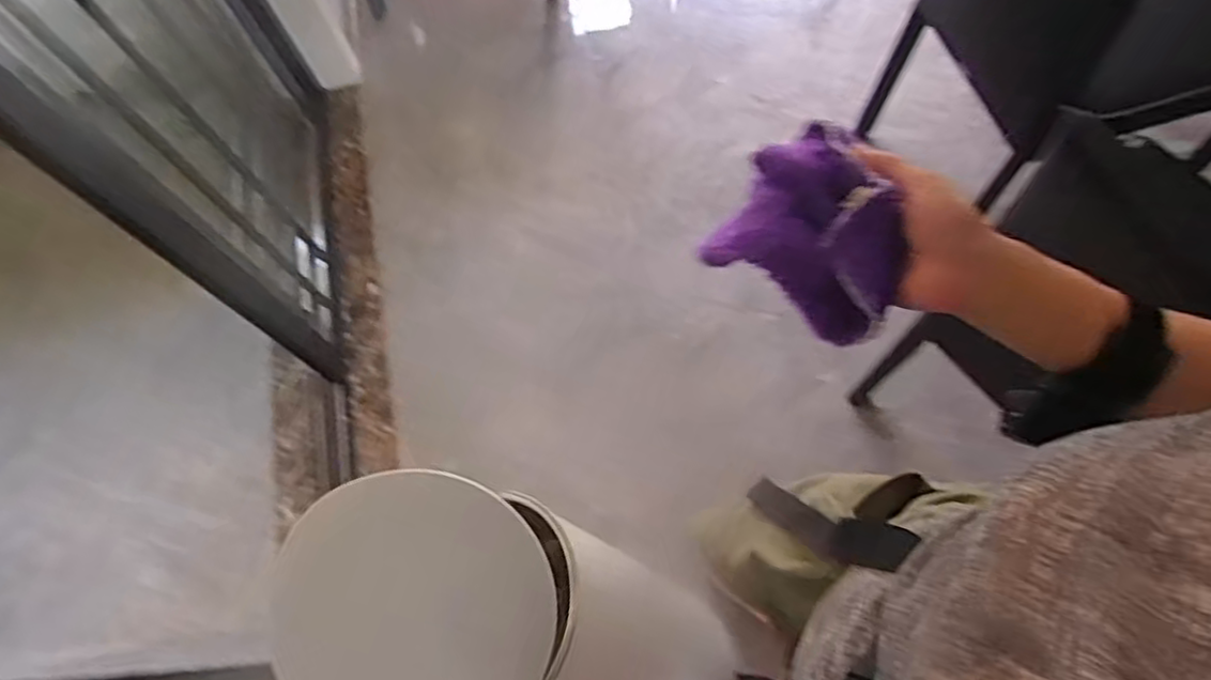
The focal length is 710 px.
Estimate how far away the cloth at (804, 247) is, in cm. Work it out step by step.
Opposite edges: (751, 160), (906, 261)
Physical size ~ 12.3 cm
Size in pixels = sqrt((906 - 751)**2 + (261 - 160)**2) = 185 px
Distance from the camera = focal length * physical size / size in pixels = 710 * 12.3 / 185 = 47.2 cm
